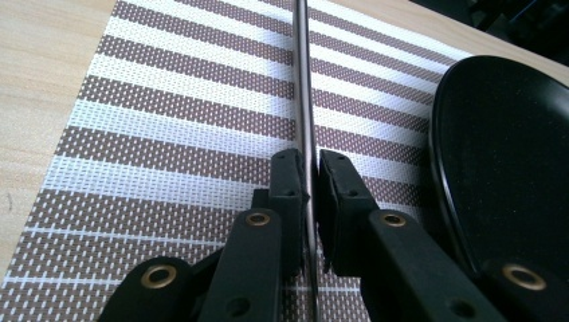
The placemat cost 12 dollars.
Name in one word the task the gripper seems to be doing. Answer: Grasping
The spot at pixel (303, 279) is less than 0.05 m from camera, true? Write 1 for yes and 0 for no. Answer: 0
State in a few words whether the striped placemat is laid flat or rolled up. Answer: Laid flat
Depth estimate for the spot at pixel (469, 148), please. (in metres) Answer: 0.148 m
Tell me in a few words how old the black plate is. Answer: Can't tell from the photo.
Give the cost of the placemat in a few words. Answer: 12 dollars
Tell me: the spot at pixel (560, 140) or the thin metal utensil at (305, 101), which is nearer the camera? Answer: the thin metal utensil at (305, 101)
